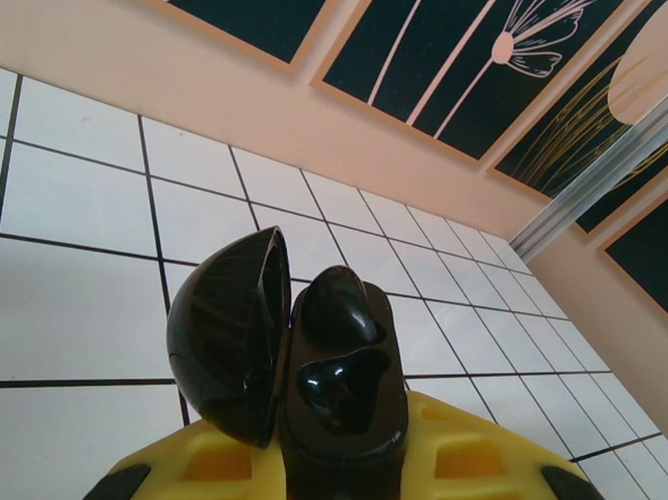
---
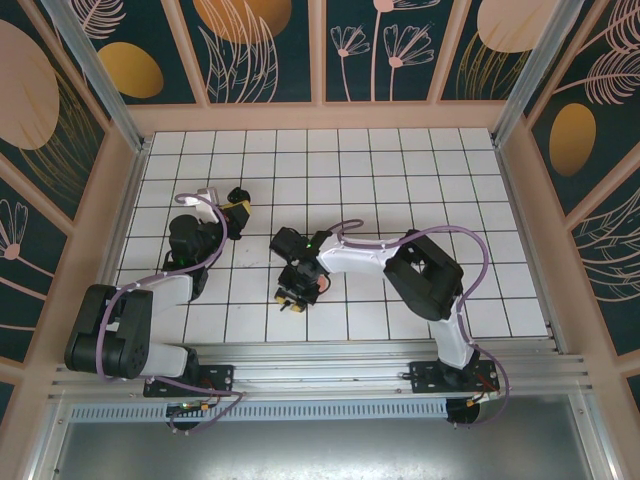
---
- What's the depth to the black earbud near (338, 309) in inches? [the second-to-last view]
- around 3.2 inches
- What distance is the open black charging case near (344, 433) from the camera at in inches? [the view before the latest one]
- around 2.6 inches
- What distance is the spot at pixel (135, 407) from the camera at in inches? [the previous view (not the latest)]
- around 9.4 inches
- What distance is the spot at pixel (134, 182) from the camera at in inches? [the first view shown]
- around 14.6 inches
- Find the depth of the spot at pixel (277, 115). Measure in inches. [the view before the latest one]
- around 19.9 inches
